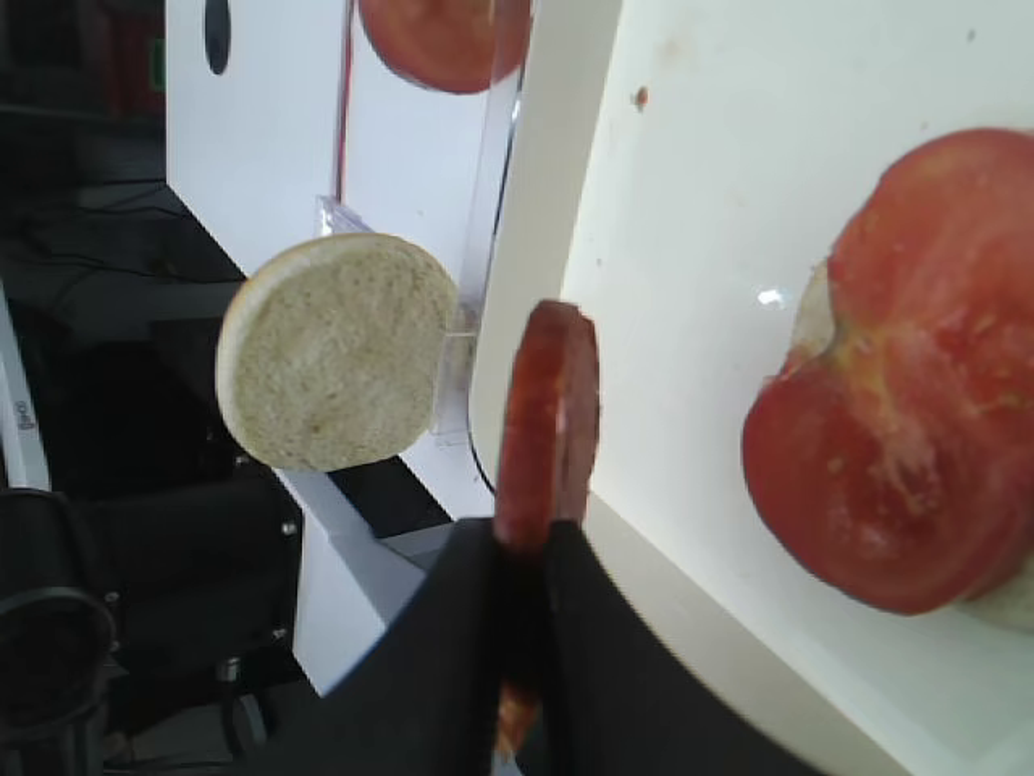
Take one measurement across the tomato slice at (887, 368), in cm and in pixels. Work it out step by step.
True size ≈ 8.2 cm
Endpoints: (887, 170), (887, 610)
Size in the image = 610 - 170 = 440 px
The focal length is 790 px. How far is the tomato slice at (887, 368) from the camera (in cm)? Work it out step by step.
Distance = focal length * true size / size in the image = 790 * 8.2 / 440 = 14.7 cm
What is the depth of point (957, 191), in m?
0.135
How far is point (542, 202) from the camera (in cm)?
24.4
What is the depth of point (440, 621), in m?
0.087
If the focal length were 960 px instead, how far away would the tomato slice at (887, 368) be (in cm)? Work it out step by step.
Distance = focal length * true size / size in the image = 960 * 8.2 / 440 = 17.9 cm
